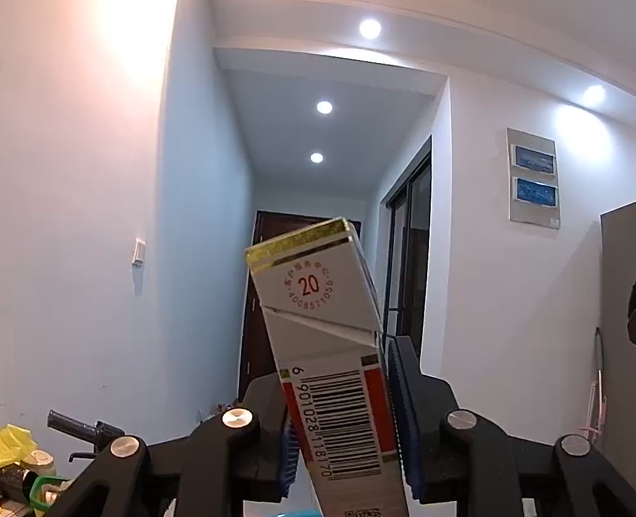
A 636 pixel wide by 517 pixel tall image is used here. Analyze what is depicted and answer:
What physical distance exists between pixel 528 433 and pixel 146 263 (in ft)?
6.26

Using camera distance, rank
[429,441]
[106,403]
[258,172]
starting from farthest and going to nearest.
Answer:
[258,172] → [106,403] → [429,441]

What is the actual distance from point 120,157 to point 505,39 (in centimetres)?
176.4

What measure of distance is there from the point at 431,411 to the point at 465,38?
1957mm

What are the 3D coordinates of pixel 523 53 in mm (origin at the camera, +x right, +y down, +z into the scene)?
(1035, -1056, 1535)

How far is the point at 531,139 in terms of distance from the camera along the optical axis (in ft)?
5.67

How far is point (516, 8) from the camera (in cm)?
140.5

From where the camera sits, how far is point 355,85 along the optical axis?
82.05 inches

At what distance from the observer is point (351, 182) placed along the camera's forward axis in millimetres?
3828

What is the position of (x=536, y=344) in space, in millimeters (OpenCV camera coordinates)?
(1047, 427, 1584)

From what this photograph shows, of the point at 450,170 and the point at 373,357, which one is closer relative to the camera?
the point at 373,357

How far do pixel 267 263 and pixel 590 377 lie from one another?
2162 mm

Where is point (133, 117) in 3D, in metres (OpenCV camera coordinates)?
(-0.624, -0.460, 1.102)

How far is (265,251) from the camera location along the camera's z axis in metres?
0.08

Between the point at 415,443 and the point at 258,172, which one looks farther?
the point at 258,172

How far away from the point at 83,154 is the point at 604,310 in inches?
91.81

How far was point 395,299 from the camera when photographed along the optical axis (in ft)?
9.80

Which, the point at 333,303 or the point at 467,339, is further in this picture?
the point at 467,339

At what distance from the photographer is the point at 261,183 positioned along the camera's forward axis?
165.51 inches

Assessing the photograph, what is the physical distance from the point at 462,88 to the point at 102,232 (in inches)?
70.56

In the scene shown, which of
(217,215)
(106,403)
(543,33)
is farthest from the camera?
(217,215)

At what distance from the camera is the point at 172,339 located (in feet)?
5.87

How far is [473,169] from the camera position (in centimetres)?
169.3
